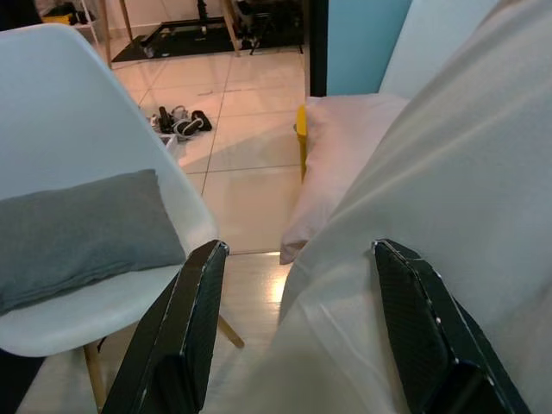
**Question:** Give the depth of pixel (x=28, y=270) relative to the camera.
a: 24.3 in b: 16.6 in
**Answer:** a

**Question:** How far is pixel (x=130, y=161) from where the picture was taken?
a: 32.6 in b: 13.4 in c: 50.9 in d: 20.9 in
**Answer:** a

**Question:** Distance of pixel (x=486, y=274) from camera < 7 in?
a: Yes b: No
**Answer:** a

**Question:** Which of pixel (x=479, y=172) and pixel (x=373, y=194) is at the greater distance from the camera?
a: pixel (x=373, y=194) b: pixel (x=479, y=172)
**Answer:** a

